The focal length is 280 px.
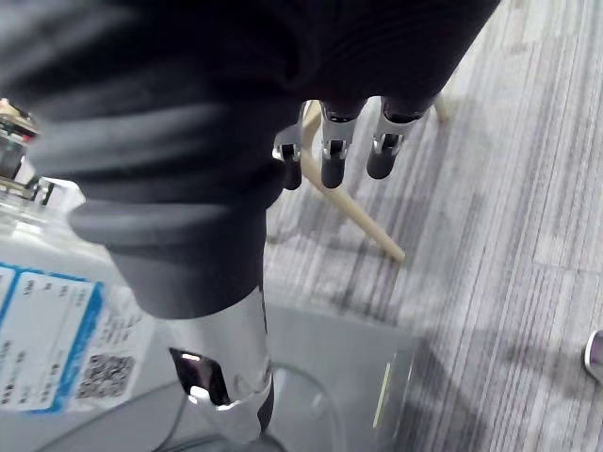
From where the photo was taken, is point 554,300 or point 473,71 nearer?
point 554,300

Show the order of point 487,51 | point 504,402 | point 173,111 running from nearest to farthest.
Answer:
point 173,111
point 504,402
point 487,51

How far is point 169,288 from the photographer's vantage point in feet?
0.181

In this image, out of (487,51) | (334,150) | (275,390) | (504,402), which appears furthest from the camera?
(487,51)

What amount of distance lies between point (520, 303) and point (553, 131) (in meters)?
0.322

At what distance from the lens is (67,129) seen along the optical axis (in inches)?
1.70

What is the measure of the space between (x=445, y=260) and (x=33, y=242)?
0.587 meters

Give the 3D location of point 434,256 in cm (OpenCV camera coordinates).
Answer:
(27.4, 4.0, 56.2)

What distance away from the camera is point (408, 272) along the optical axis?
58.2 centimetres

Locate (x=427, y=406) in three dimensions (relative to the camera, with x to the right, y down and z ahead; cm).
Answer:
(22.8, 29.5, 49.4)

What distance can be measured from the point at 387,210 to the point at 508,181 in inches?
8.87

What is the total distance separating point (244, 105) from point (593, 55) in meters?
0.799

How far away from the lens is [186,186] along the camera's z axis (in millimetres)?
47

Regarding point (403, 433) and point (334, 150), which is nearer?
point (334, 150)

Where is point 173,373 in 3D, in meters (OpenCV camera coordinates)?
(-0.066, 0.074, 0.153)

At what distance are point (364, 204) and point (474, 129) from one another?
0.891 ft

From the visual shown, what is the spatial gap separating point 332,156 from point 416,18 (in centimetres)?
11.5

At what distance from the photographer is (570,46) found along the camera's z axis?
54.0cm

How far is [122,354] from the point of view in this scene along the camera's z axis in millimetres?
131

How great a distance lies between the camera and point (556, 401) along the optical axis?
0.404 metres

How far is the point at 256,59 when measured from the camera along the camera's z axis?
0.042 metres

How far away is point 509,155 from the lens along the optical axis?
0.544m
